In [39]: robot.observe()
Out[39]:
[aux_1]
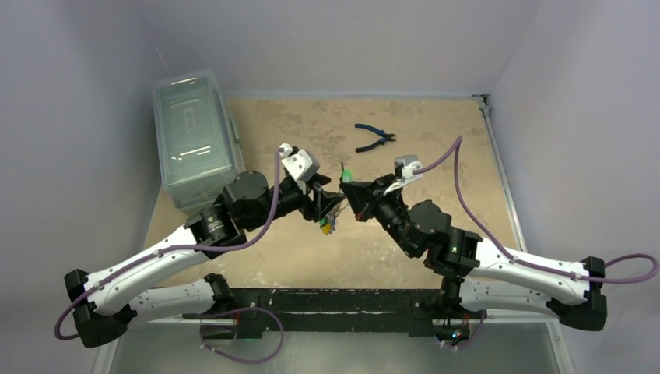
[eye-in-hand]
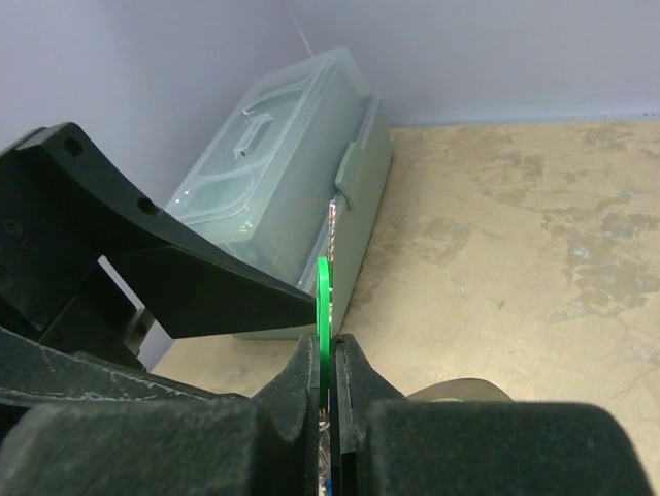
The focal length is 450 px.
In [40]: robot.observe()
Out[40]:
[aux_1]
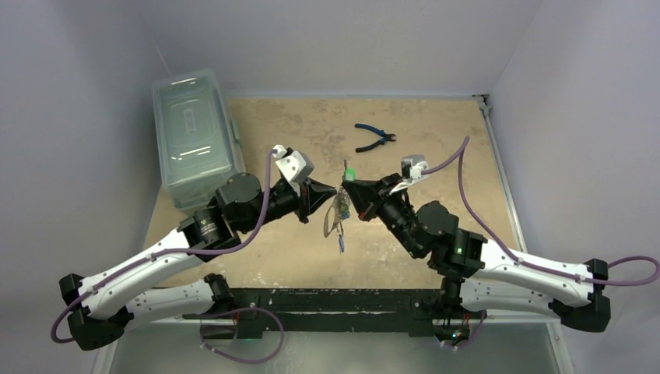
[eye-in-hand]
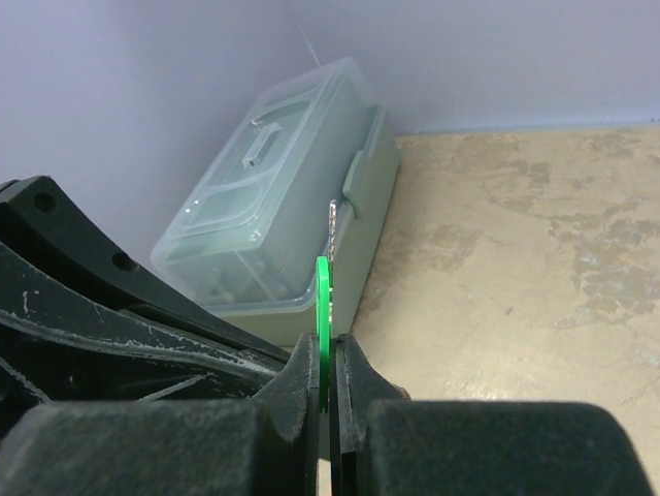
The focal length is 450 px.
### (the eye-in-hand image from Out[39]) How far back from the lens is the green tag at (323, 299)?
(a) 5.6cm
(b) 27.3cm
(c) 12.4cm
c

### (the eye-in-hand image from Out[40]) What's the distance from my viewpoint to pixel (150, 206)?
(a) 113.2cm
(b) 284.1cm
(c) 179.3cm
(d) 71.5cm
d

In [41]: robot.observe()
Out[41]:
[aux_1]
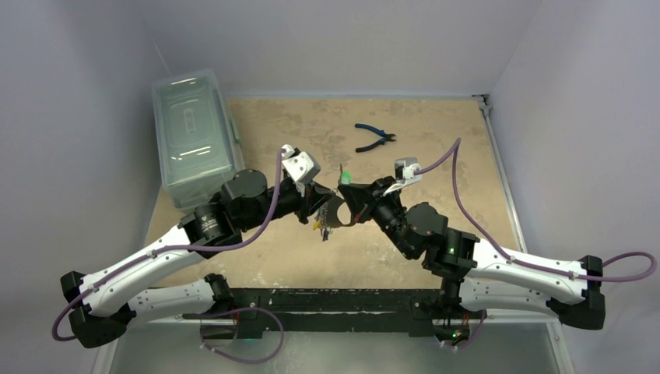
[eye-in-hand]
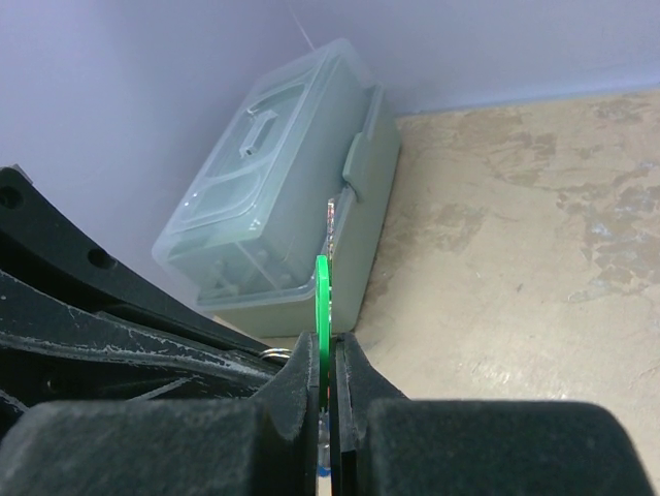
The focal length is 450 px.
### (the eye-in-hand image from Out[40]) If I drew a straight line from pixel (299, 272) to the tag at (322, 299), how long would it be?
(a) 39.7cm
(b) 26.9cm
a

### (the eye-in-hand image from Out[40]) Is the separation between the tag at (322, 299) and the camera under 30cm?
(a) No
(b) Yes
b

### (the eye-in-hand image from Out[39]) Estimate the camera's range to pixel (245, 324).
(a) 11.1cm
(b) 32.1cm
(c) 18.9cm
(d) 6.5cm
c

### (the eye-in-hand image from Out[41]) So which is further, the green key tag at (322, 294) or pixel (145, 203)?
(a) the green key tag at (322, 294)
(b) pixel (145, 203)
b

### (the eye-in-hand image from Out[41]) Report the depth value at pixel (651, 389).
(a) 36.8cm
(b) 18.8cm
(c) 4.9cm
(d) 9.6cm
a

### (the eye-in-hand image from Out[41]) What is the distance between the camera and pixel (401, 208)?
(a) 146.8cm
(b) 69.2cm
b

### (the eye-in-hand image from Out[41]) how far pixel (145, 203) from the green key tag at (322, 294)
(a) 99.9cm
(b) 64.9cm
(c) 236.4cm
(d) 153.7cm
b

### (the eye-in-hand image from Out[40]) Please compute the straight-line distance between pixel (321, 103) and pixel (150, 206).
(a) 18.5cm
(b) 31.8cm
b

